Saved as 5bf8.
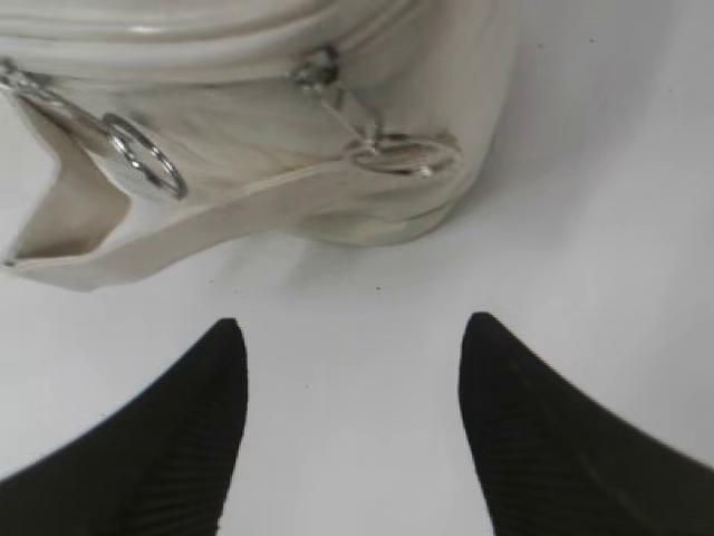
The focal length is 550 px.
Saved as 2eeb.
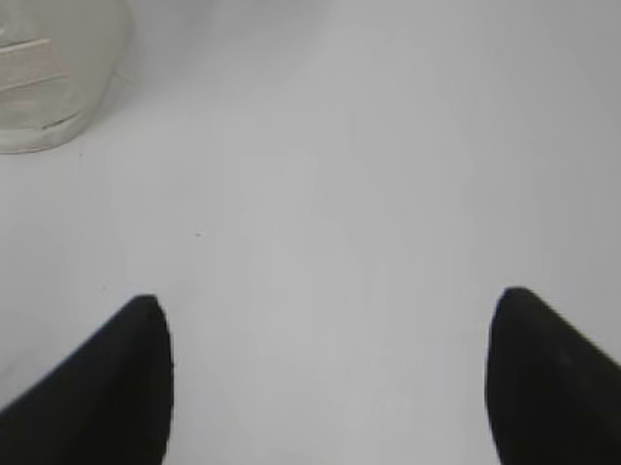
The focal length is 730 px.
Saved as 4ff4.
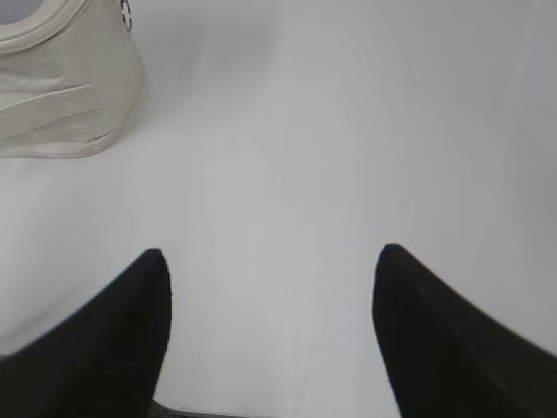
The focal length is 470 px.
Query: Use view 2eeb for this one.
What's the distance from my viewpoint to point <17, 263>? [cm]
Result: Close to 39.6 cm.
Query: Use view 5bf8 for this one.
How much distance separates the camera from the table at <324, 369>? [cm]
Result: The camera is 19.7 cm from the table at <324, 369>.
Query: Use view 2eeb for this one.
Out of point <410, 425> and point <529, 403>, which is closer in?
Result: Point <529, 403>.
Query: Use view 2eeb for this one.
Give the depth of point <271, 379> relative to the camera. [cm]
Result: 35.1 cm or so.
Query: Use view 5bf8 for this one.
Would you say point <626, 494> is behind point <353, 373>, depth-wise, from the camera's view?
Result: nope
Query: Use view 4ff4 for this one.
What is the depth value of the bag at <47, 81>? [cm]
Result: 34.4 cm from the camera.
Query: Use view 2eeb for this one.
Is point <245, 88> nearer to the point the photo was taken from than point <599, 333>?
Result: nope
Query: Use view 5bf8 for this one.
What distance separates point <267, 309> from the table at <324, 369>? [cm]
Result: Estimated: 3.2 cm.
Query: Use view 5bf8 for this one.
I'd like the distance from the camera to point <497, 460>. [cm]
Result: Roughly 9.8 cm.
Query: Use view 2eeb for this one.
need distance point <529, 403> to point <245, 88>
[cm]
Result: That's roughly 37.8 cm.
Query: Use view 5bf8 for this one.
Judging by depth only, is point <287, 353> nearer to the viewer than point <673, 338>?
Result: nope
